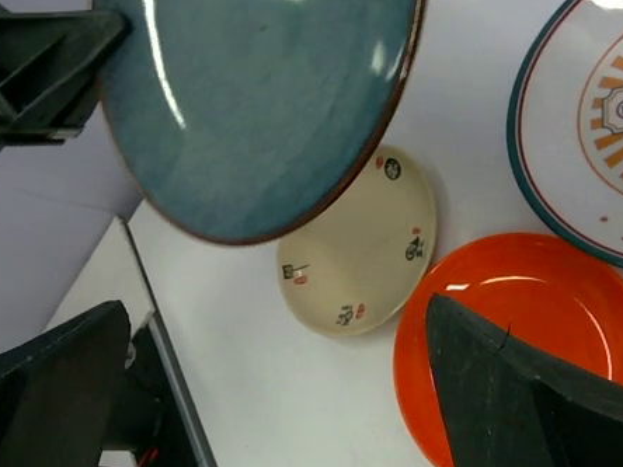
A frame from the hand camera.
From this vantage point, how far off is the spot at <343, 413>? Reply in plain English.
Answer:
Measured from the camera, the spot at <343, 413> is 15.7 inches away.
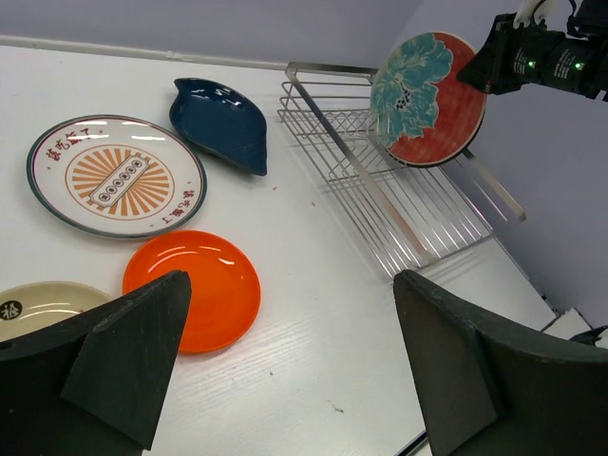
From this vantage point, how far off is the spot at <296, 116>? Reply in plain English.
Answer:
Measured from the camera, the spot at <296, 116> is 28.2 inches away.
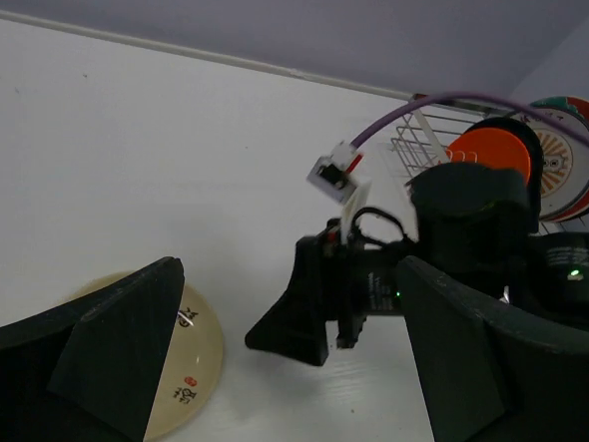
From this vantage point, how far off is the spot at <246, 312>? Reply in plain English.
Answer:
Measured from the camera, the spot at <246, 312> is 16.5 inches away.
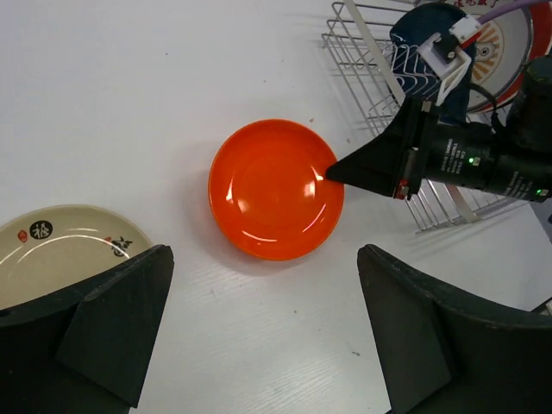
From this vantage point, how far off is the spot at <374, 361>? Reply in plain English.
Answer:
Measured from the camera, the spot at <374, 361> is 15.6 inches away.
